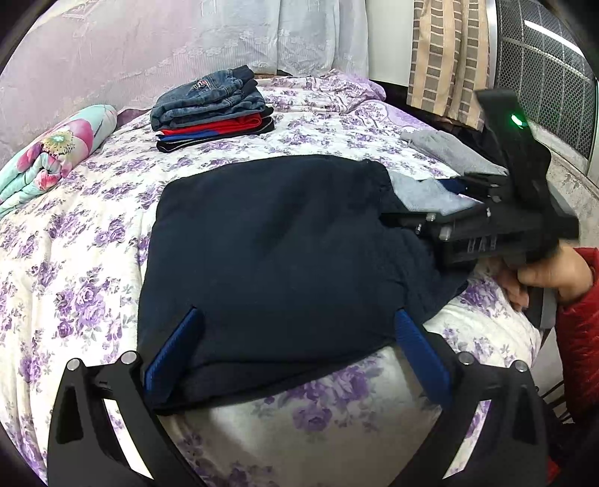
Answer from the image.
<question>Compare the depth of the spot at (297, 235) and the spot at (281, 130). Which is farther?</question>
<answer>The spot at (281, 130)</answer>
<question>Which is nearer to us in this shot, the spot at (165, 231) or the spot at (314, 94)?</question>
<answer>The spot at (165, 231)</answer>
<question>What's the depth of the spot at (270, 230) in this frame (mm)?</question>
<answer>130 mm</answer>
<question>Can you tell me which is farther away, the spot at (332, 297) or the spot at (322, 179)?</question>
<answer>The spot at (322, 179)</answer>
